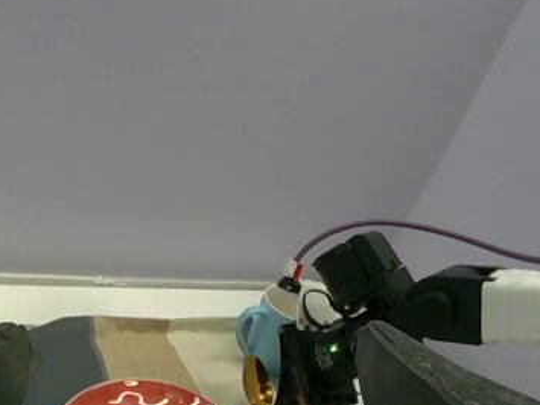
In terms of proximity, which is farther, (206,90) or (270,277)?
(270,277)

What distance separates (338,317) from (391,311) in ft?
0.287

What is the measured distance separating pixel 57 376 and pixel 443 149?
0.758 meters

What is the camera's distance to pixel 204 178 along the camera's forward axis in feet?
2.836

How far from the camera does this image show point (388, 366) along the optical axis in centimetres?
12.6

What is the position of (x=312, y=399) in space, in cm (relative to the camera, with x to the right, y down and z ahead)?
(4.3, 19.8, 58.7)

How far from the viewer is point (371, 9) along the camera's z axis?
0.859 metres

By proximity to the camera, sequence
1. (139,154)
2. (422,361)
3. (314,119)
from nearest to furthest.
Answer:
(422,361) → (139,154) → (314,119)

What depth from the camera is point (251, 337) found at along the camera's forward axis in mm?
779

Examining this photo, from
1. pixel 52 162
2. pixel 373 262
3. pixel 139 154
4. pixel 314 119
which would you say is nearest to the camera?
pixel 373 262

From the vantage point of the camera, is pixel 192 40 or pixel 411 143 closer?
pixel 192 40

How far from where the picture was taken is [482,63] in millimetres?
1015

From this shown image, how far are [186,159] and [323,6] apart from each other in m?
0.269

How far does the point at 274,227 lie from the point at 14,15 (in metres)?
0.507

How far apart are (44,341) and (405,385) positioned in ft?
2.063

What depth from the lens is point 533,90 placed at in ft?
3.169

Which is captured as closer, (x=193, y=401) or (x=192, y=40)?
(x=193, y=401)

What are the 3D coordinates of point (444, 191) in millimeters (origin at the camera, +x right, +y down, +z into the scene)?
(303, -17, 1076)

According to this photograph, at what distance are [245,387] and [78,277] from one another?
300 millimetres

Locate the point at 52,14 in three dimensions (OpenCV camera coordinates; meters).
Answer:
(-0.240, -0.206, 0.656)

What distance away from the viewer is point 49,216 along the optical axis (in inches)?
30.38

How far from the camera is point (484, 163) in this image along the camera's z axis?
102.0 cm

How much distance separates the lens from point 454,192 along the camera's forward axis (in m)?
1.062
